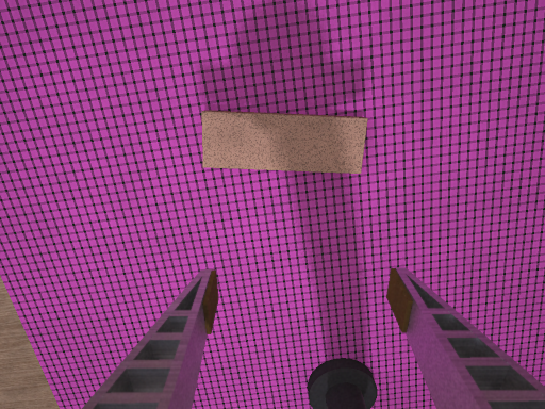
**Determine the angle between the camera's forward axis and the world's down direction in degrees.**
18°.

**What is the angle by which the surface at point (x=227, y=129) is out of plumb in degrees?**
90°.

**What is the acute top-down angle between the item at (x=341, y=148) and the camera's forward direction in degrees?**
85°.

